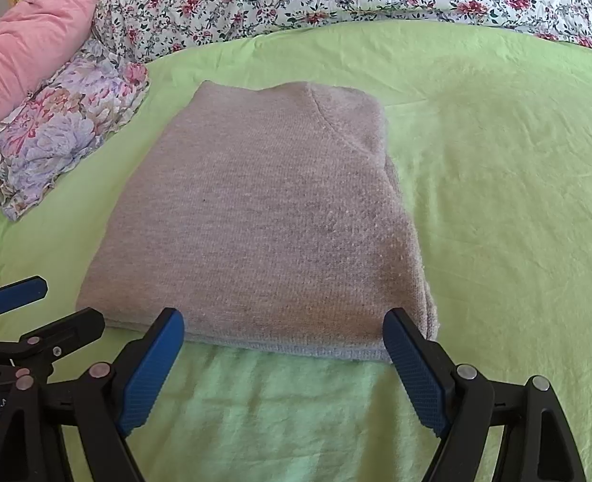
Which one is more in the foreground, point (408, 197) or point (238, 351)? point (238, 351)
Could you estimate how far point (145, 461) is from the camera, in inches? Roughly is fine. 4
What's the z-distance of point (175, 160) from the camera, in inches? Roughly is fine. 8
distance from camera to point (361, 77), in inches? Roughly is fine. 14
